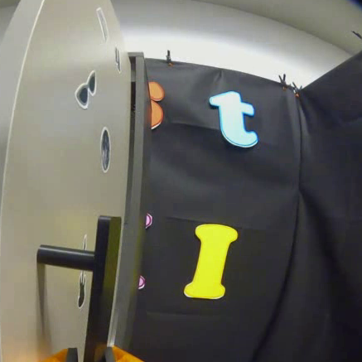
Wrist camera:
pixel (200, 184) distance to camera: 100.3 cm
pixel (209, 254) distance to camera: 96.9 cm
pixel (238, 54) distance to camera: 120.1 cm
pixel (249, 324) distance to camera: 96.6 cm
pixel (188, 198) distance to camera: 98.4 cm
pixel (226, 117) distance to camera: 107.2 cm
